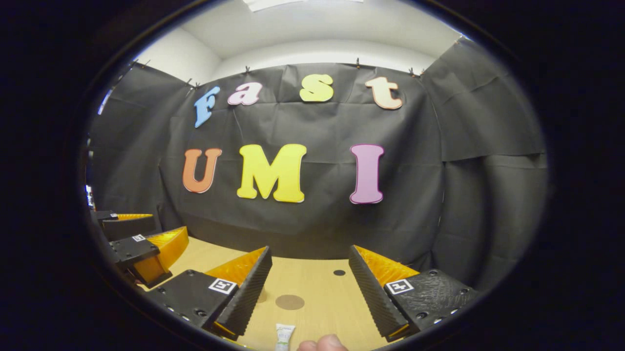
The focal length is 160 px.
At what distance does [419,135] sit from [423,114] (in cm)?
19.2

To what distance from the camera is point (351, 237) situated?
2.320 feet

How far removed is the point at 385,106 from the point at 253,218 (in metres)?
1.008

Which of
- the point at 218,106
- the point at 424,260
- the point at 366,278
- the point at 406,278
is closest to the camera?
the point at 406,278

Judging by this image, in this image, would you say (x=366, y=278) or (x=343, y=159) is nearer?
(x=366, y=278)

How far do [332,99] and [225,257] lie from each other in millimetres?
1109

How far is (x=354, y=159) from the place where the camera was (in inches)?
28.38

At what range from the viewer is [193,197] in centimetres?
72.5

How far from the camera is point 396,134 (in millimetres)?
707

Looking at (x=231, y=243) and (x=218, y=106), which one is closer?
(x=231, y=243)

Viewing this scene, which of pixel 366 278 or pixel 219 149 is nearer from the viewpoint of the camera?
pixel 366 278

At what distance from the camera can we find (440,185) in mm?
641

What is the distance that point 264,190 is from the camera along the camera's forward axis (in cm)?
74.4

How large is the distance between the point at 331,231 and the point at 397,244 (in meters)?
0.374

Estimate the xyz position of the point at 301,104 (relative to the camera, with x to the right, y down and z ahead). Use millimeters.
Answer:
(-67, -486, 797)

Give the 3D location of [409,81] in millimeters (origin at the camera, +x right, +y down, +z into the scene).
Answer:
(679, -792, 731)

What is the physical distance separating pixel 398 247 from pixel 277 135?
3.073ft

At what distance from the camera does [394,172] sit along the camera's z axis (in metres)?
0.698

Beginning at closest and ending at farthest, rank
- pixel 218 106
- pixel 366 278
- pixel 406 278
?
pixel 406 278 < pixel 366 278 < pixel 218 106

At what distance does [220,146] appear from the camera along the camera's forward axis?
76.9cm

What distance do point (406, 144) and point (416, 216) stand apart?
0.436 metres

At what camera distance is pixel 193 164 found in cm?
75.5

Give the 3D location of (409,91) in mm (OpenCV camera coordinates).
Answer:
(633, -655, 723)
